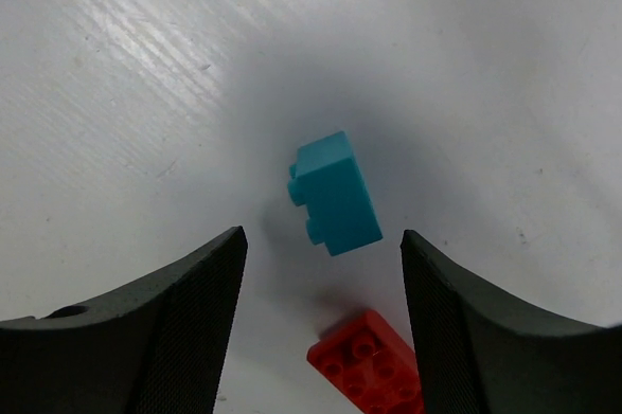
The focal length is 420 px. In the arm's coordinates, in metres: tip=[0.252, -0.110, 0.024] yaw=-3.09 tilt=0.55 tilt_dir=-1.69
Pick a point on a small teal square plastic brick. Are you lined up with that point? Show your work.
Small teal square plastic brick: at (325, 183)
Spot straight below the gripper: (321, 236)
Error right in the picture: about 0.000 m
Error up in the picture: about 0.024 m
Picture right, in the arm's axes = (cos(yaw), sin(yaw)) = (cos(-3.09), sin(-3.09)) = (-0.999, -0.052)
Picture up, in the arm's axes = (-sin(yaw), cos(yaw)) = (0.052, -0.999)
Move = error right * picture right + error up * picture up = 0.000 * (-0.999, -0.052) + 0.024 * (0.052, -0.999) = (0.001, -0.024) m
Target = tip + move = (0.252, -0.110) + (0.001, -0.024) = (0.253, -0.134) m
Length of the move = sqrt(0.001^2 + (-0.024)^2) = 0.024 m
Lined up (within 0.02 m)? 0.024 >= 0.02, so no
